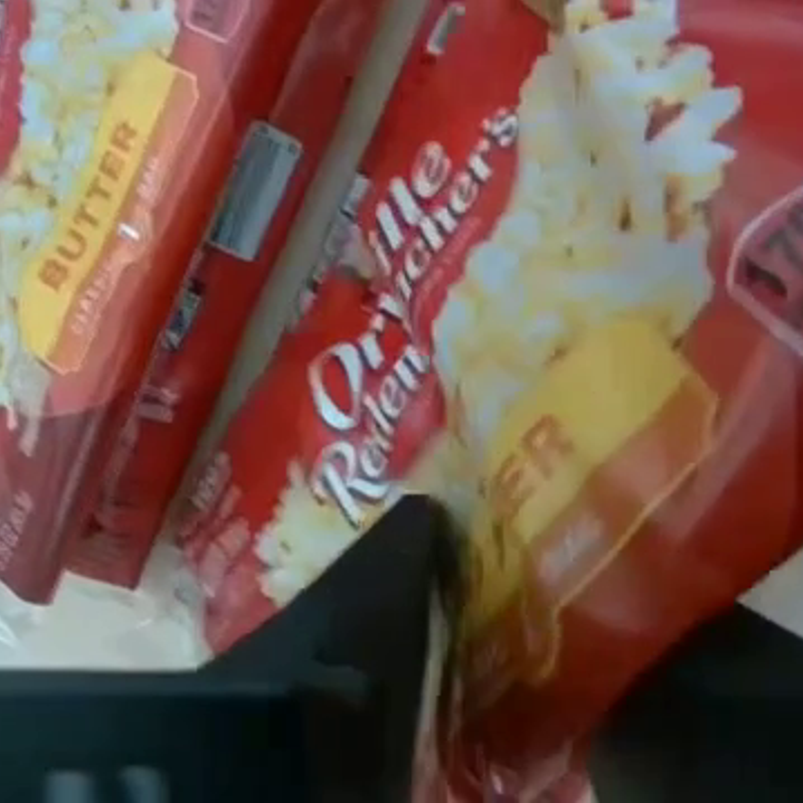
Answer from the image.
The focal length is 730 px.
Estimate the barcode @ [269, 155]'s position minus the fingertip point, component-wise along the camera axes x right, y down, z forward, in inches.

(-1.4, -2.4, 0.7)

